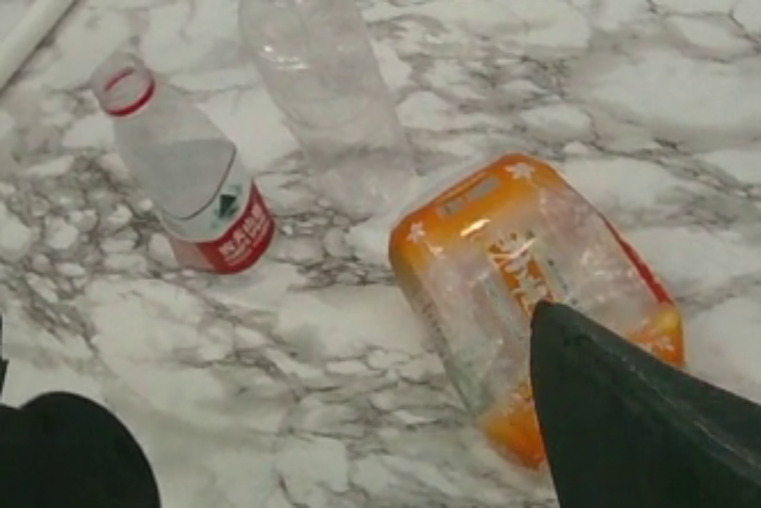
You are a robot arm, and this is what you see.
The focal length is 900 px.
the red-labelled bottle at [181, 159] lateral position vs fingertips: Left 5.6 centimeters
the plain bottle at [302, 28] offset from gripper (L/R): Right 1.0 centimeters
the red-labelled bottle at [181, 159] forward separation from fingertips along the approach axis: 25.8 centimeters
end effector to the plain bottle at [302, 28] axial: 27.9 centimeters
